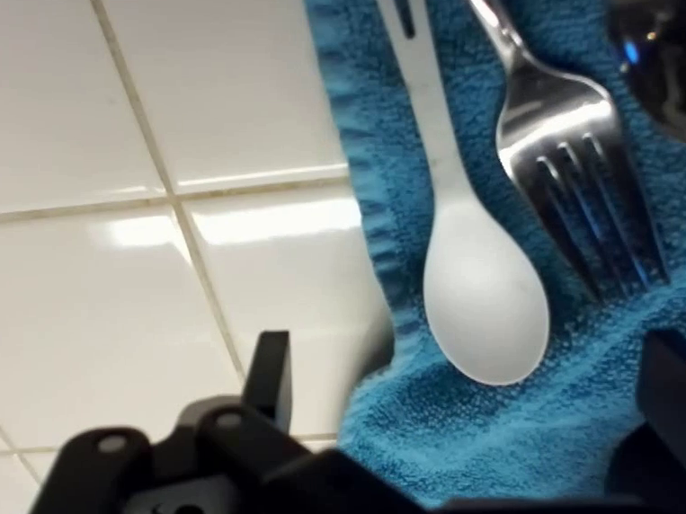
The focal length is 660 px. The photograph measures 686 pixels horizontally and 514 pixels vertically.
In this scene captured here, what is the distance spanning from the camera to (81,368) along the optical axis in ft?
0.793

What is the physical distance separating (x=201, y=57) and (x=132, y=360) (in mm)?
119

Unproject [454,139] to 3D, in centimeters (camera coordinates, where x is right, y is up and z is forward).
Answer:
(2.7, 2.9, 16.2)

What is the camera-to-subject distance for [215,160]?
0.184m

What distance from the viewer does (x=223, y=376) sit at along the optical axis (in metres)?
0.236

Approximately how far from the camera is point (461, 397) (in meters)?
0.214

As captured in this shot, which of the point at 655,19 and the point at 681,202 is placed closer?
the point at 655,19

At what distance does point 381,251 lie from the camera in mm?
188

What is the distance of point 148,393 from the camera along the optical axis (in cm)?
24.6

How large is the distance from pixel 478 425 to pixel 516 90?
0.112m

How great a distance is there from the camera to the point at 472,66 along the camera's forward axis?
15.4 cm

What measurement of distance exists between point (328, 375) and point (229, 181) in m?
0.081

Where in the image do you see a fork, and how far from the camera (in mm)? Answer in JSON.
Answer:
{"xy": [560, 127], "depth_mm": 159}

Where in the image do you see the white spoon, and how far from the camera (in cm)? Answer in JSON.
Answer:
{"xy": [486, 297], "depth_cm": 18.7}

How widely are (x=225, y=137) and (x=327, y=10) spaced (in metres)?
0.046

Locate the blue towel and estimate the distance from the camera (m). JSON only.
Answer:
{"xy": [467, 450], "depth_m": 0.233}

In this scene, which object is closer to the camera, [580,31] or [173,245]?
[580,31]

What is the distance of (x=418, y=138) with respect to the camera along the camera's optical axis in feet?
0.537

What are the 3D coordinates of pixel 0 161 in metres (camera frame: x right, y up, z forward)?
(-0.099, 0.028, 0.191)

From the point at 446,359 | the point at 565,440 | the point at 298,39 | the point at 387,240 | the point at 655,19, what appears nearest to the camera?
the point at 655,19
